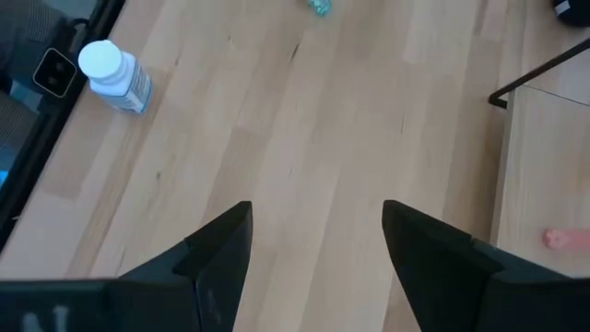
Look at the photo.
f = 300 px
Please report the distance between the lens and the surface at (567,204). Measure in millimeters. Depth: 350 mm.
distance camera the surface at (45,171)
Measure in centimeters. 34 cm from the camera.
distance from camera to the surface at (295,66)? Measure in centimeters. It's about 40 cm away.
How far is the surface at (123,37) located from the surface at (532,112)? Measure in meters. Estimated: 0.52 m.
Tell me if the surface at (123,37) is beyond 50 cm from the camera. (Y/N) N
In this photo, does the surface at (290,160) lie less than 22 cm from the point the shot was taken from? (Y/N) N
